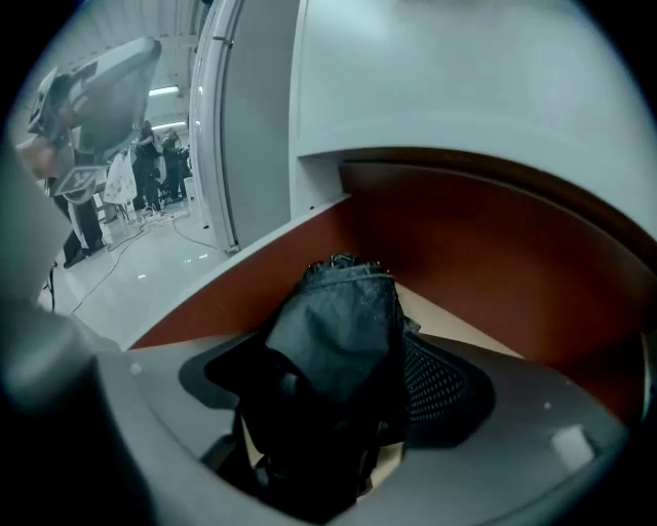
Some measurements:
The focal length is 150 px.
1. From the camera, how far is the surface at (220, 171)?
~339 mm.
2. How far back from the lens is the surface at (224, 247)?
~427 mm.
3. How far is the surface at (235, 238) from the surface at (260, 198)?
~150 mm.
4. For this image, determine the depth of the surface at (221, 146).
~312 mm.
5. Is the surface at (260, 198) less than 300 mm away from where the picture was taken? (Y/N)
N.
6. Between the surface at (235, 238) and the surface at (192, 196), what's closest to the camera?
The surface at (235, 238).
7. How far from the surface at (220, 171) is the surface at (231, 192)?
~68 mm.
